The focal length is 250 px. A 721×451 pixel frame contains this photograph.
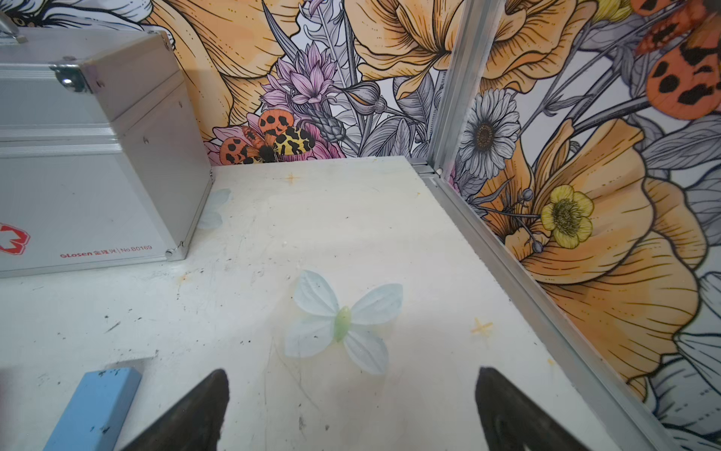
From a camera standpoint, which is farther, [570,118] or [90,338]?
[570,118]

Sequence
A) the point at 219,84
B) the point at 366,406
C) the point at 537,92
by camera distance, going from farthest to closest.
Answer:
1. the point at 219,84
2. the point at 537,92
3. the point at 366,406

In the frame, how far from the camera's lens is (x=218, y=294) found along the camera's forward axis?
235 millimetres

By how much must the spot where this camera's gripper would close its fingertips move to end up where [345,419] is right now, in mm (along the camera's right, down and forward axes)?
(-4, 64, 78)

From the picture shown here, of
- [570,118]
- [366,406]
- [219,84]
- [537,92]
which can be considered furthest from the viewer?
[219,84]

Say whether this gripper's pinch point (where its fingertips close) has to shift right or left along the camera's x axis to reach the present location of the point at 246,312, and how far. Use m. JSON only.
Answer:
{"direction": "left", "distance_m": 0.094}

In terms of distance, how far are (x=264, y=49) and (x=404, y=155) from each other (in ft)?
0.910

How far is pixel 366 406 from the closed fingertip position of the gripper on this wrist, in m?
0.103

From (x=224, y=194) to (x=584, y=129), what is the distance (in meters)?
0.423

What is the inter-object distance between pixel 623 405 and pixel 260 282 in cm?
32.6

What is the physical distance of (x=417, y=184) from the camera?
15.34 inches

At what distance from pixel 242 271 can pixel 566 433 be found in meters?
0.254

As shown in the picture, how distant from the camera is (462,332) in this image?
22.2 centimetres

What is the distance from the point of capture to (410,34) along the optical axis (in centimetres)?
36.2

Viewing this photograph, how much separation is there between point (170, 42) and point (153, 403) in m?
0.369

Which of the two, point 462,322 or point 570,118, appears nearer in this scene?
point 462,322

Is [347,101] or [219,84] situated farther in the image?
[347,101]

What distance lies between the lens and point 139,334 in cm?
20.5

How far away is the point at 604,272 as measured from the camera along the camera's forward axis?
0.253 m

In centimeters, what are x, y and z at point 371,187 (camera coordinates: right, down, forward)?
(2.7, -7.1, 37.6)

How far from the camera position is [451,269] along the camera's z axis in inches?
10.71

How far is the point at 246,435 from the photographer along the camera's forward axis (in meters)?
0.163

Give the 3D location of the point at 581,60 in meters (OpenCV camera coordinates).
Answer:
(0.228, -0.168, 0.254)

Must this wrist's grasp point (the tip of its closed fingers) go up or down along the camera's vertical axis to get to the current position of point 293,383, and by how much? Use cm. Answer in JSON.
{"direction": "down", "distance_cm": 4.8}

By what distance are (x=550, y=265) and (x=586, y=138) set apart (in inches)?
5.33

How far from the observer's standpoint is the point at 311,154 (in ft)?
1.454

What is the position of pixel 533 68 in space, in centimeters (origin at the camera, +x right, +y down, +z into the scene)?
(21.6, -19.1, 30.3)
